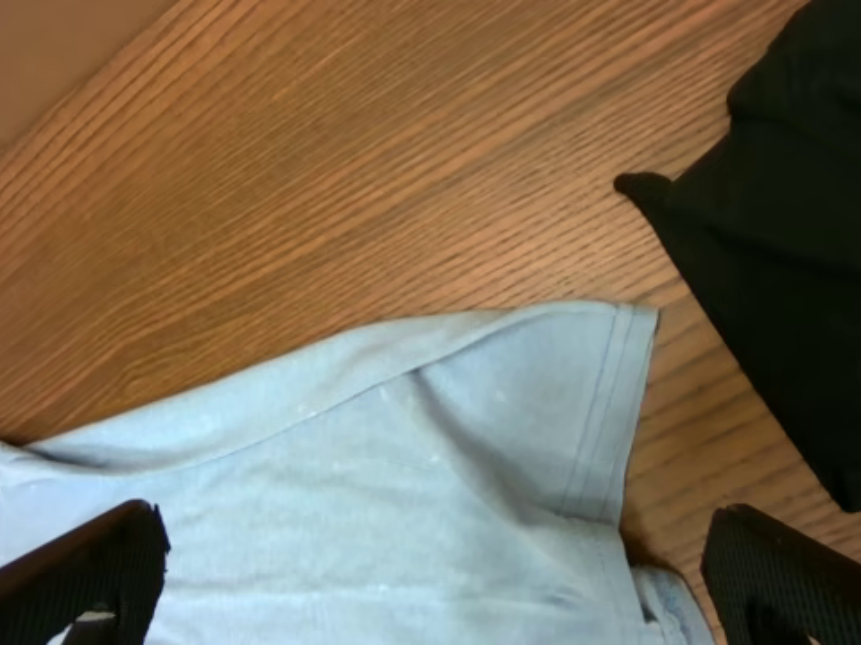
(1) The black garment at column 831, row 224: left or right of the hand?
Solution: right
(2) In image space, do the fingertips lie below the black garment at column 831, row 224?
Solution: yes
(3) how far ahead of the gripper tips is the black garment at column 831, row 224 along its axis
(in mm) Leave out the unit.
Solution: 132
